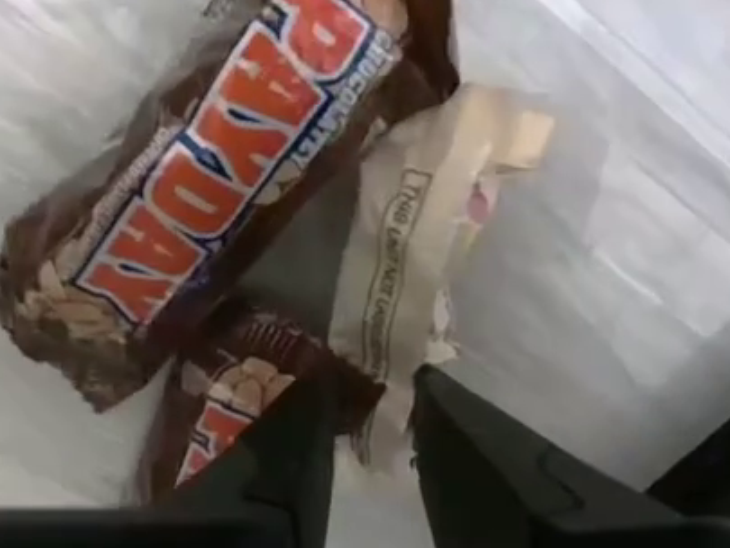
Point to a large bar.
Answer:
(215,177)

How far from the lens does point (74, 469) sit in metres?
0.128

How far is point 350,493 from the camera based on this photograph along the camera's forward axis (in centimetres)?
13.9

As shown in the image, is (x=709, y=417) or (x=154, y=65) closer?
(x=154, y=65)

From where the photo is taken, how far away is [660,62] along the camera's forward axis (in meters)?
0.105

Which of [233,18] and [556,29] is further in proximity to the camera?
[556,29]

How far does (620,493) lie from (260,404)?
5.5 cm

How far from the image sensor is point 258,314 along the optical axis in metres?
0.102

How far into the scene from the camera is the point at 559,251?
0.118m

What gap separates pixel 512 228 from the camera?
0.377 feet

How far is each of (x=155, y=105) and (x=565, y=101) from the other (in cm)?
6.9

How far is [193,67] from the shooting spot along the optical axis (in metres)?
0.079

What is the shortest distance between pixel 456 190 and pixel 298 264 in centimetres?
3.4

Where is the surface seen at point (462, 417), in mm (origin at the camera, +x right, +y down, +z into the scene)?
(14, 20, 84)

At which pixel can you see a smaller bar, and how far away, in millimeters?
(222, 413), 98 millimeters

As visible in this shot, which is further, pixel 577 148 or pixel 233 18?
pixel 577 148

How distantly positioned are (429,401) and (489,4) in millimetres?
65

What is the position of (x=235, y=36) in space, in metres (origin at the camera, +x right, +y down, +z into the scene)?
(-0.017, -0.031, 0.075)

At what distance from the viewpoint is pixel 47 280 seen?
0.273ft
